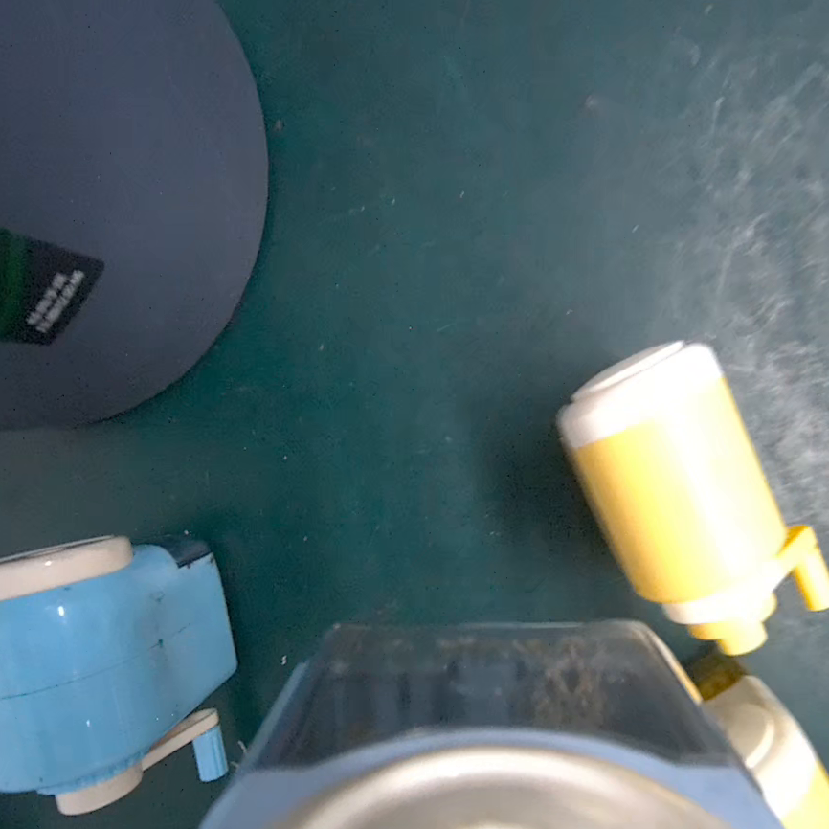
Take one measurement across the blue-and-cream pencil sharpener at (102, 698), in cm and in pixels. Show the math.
Real span ≈ 8.1 cm
Opposite edges: (69, 544), (123, 796)
Span in pixels = √((123 − 69)² + (796 − 544)²) = 258 px
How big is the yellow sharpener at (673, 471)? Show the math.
Real span ≈ 8.8 cm
Opposite edges: (615, 365), (766, 638)
Span in pixels = √((766 − 615)² + (638 − 365)²) = 312 px
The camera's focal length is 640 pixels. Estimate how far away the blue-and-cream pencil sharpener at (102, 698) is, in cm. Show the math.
Distance = focal length × real span ÷ span in pixels = 640 × 8.1 ÷ 258 = 20.1 cm
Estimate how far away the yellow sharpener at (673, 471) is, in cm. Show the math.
Distance = focal length × real span ÷ span in pixels = 640 × 8.8 ÷ 312 = 18.1 cm
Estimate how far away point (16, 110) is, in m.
0.13
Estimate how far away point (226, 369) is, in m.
0.26
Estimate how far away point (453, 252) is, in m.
0.25
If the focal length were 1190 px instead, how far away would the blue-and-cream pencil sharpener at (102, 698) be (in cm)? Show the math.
Distance = focal length × real span ÷ span in pixels = 1190 × 8.1 ÷ 258 = 37.4 cm
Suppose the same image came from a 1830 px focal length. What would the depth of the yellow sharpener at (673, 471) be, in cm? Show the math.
Distance = focal length × real span ÷ span in pixels = 1830 × 8.8 ÷ 312 = 51.6 cm
